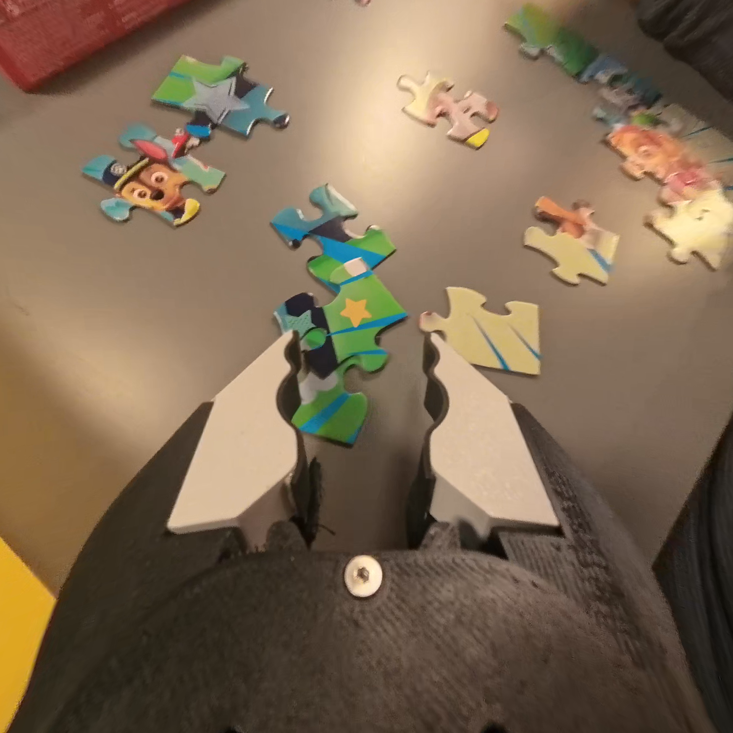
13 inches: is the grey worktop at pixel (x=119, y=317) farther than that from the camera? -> no
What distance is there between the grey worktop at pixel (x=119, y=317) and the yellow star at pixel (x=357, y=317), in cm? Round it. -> approx. 12 centimetres
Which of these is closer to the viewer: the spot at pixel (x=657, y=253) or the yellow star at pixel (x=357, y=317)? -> the yellow star at pixel (x=357, y=317)
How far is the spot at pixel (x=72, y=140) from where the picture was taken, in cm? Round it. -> approx. 17 centimetres
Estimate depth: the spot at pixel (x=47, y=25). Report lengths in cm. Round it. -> approx. 16 centimetres
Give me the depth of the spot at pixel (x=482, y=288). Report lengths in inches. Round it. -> approx. 7 inches
